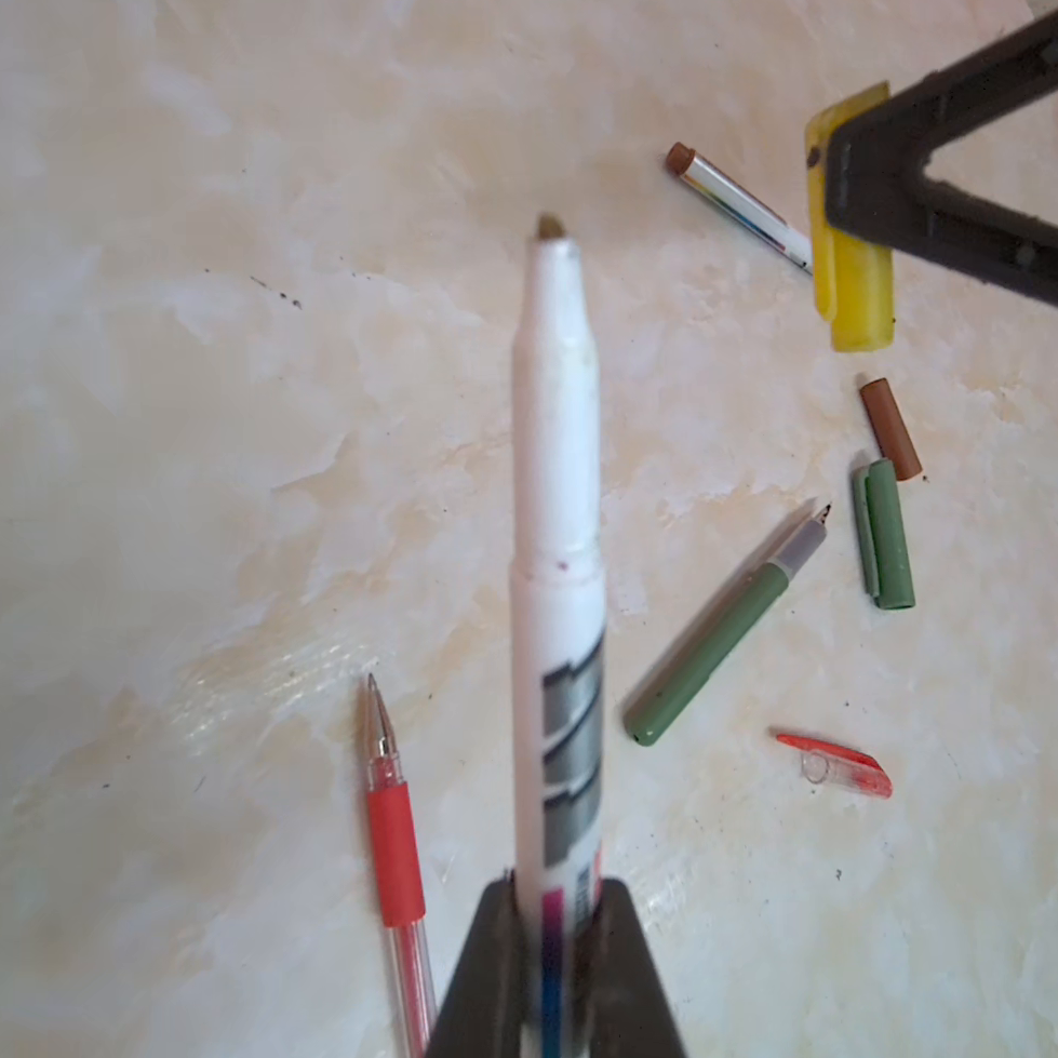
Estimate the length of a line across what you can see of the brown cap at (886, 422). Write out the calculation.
Real size ≈ 4.2 cm
Edge pixels: (870, 382), (909, 478)
Apparent size = √((909 - 870)² + (478 - 382)²) = 104 px
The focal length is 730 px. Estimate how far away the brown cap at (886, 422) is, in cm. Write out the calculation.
Distance from the camera = focal length × real size / apparent size = 730 × 4.2 / 104 = 29.5 cm
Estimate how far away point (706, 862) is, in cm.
22.5
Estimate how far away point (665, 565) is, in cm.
24.6
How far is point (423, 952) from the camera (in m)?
0.18
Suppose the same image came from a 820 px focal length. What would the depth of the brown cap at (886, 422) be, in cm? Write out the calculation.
Distance from the camera = focal length × real size / apparent size = 820 × 4.2 / 104 = 33.1 cm
